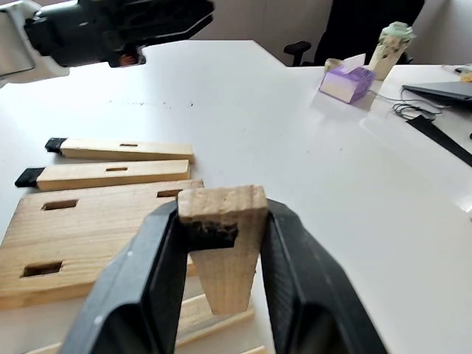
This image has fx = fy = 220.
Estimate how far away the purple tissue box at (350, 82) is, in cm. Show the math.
Real size ≈ 12.4 cm
Endpoints: (326, 73), (368, 90)
Size in pixels = √((368 − 326)² + (90 − 73)²) = 45 px
Distance = focal length × real size / size in pixels = 220 × 12.4 / 45 = 60.6 cm
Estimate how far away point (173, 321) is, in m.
0.070
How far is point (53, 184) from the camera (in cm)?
31.0
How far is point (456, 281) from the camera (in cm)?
29.1
